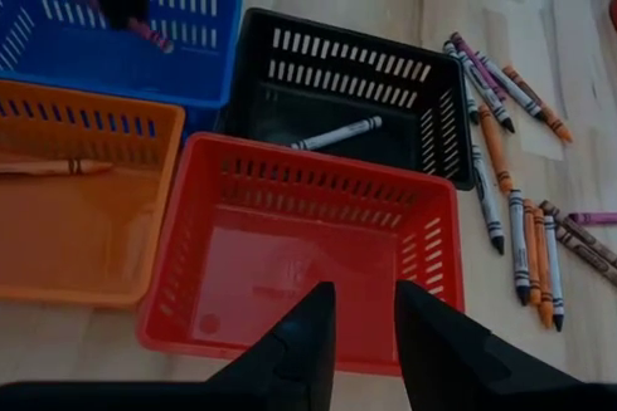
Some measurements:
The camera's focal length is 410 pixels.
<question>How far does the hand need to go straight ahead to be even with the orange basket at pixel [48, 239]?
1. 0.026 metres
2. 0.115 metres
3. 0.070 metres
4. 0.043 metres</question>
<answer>2</answer>
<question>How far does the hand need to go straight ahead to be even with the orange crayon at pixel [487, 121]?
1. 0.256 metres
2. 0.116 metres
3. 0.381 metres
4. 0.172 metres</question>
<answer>1</answer>
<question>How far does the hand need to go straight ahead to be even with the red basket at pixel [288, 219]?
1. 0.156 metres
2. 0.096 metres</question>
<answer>1</answer>
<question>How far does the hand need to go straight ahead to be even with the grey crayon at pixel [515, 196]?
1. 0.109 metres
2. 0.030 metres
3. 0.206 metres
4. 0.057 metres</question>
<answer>3</answer>
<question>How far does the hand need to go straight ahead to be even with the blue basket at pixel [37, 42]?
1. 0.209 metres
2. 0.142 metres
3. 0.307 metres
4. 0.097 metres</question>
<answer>1</answer>
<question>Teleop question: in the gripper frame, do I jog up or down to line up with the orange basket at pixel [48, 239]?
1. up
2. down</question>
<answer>2</answer>
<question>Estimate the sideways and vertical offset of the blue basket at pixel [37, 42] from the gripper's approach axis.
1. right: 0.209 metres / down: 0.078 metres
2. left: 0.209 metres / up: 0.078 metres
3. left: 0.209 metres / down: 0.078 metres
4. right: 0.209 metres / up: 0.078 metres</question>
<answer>2</answer>
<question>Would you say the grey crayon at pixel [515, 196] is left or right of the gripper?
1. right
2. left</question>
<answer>1</answer>
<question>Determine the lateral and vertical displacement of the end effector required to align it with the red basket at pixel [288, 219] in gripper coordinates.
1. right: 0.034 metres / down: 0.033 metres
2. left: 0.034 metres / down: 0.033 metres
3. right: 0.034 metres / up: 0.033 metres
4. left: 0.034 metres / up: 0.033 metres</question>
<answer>2</answer>
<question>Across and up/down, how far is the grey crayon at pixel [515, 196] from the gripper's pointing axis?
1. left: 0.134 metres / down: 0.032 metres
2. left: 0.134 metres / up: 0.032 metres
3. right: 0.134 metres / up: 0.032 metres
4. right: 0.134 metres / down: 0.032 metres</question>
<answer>4</answer>
